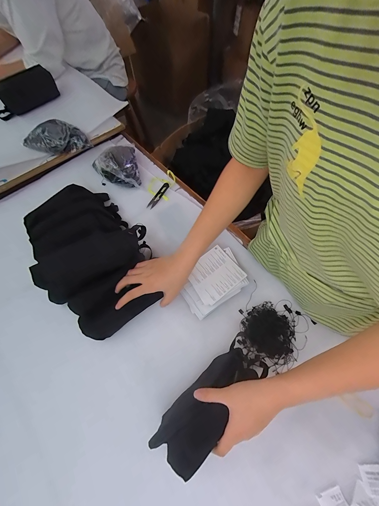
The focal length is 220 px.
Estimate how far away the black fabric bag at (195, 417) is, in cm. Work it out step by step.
Opposite edges: (243, 358), (166, 461)
Real size ~ 21.5 cm
Size in the image = sqrt((243 - 166)**2 + (461 - 358)**2) = 129 px
Depth = focal length * real size / size in the image = 220 * 21.5 / 129 = 36.7 cm
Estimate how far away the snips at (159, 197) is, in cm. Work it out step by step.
Opposite edges: (168, 183), (149, 207)
Real size ~ 9.0 cm
Size in the image = sqrt((168 - 149)**2 + (207 - 183)**2) = 31 px
Depth = focal length * real size / size in the image = 220 * 9.0 / 31 = 63.9 cm
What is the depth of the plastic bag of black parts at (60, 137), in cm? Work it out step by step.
Opposite edges: (30, 131), (89, 147)
Real size ~ 18.8 cm
Size in the image = sqrt((89 - 30)**2 + (147 - 131)**2) = 61 px
Depth = focal length * real size / size in the image = 220 * 18.8 / 61 = 67.8 cm
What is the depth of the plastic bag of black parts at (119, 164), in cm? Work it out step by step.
Opposite edges: (92, 166), (138, 166)
Real size ~ 13.5 cm
Size in the image = 138 - 92 = 46 px
Depth = focal length * real size / size in the image = 220 * 13.5 / 46 = 64.6 cm
